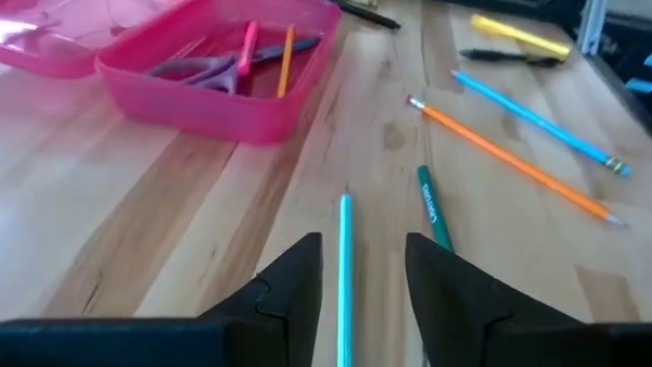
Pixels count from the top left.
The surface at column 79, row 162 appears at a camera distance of 22 cm.
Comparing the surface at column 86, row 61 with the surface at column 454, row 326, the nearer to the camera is the surface at column 454, row 326.
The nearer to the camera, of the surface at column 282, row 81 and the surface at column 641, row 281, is the surface at column 641, row 281.
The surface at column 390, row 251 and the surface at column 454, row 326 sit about 13 cm from each other.
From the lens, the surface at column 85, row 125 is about 25 cm away.
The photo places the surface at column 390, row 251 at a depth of 20 cm.
